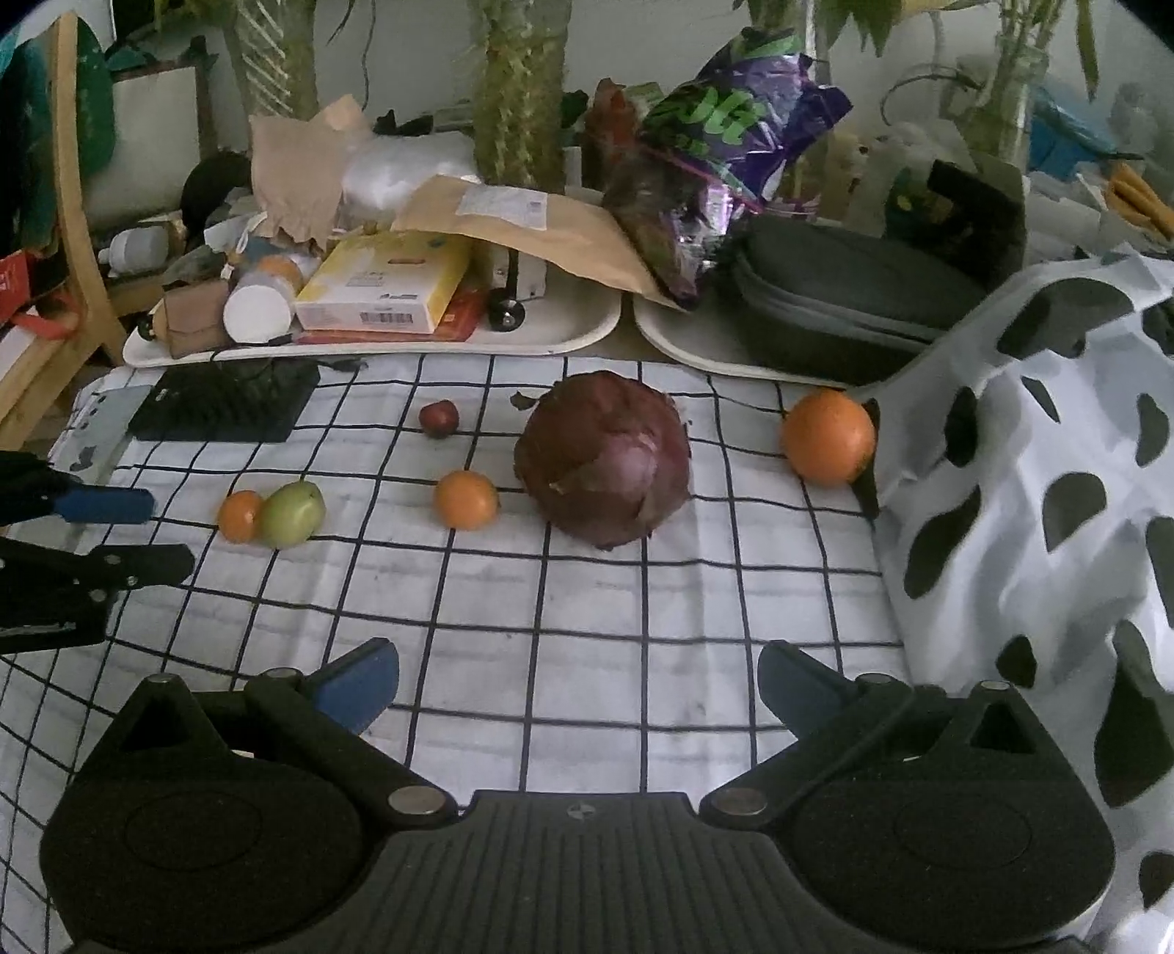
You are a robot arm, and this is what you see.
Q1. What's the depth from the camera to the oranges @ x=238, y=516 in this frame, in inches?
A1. 9.5 inches.

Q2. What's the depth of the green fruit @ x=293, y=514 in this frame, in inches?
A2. 9.4 inches.

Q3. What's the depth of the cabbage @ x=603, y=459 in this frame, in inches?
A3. 8.4 inches.

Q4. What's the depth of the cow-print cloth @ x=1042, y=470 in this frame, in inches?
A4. 7.8 inches.

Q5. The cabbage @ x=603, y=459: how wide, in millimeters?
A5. 76 millimeters.

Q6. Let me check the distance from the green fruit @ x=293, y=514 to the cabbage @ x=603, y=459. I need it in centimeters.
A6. 15.1 centimeters.

